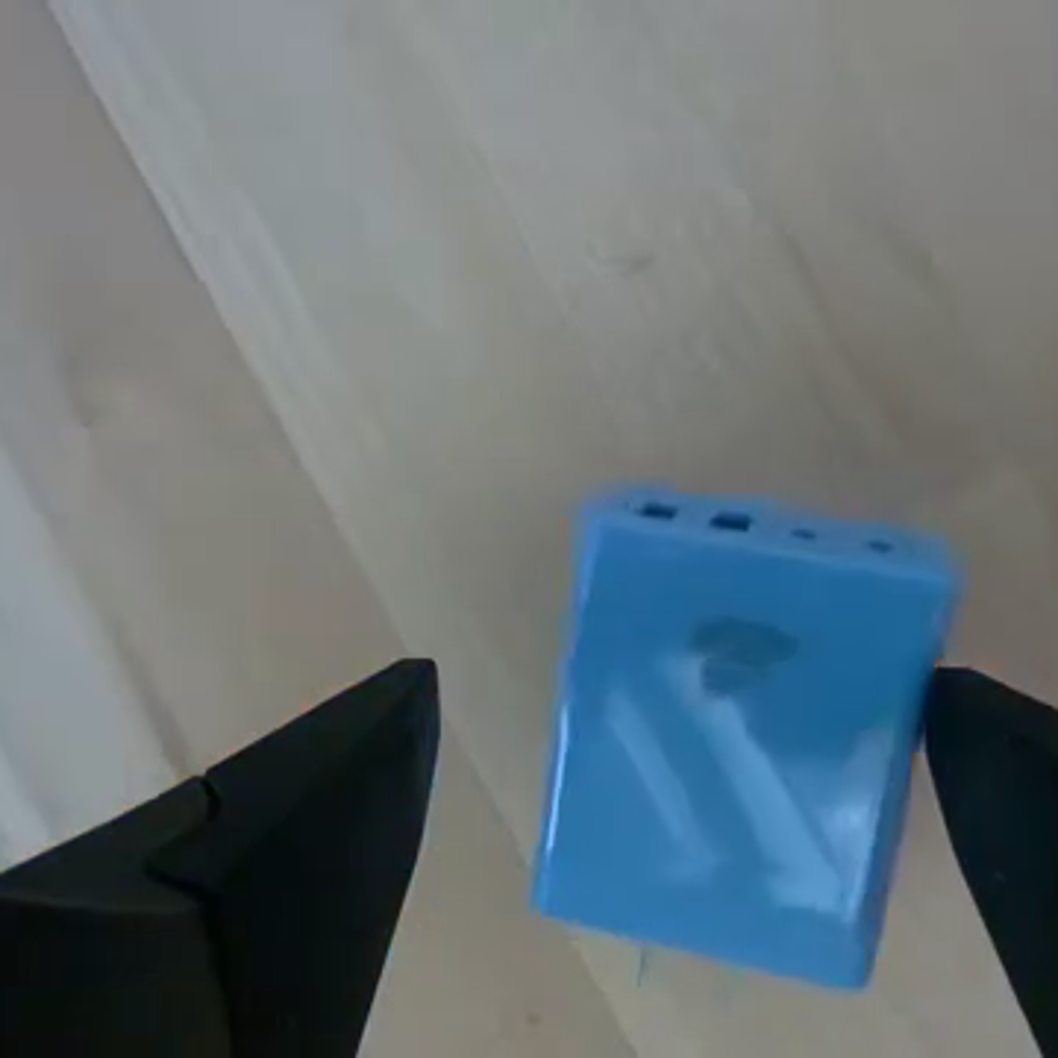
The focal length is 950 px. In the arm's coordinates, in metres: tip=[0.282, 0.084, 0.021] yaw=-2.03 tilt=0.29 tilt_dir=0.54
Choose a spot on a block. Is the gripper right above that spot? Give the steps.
Block: at (762, 615)
Spot straight below the gripper: (678, 704)
Offset right in the image ≈ 0.009 m
Offset up in the image ≈ 0.011 m
Image right, in the arm's axes = (cos(yaw), sin(yaw)) = (cos(-2.03), sin(-2.03)) = (-0.443, -0.896)
Image up, in the arm's axes = (-sin(yaw), cos(yaw)) = (0.896, -0.443)
Move = offset right × image right + offset up × image up = 0.009 × (-0.443, -0.896) + 0.011 × (0.896, -0.443) = (0.006, -0.013) m
Goal = tip + move = (0.282, 0.084) + (0.006, -0.013) = (0.288, 0.071) m
Length of the move = √(0.006² + (-0.013)²) = 0.014 m
Lined up (within 0.02 m)? 0.014 < 0.02, so yes
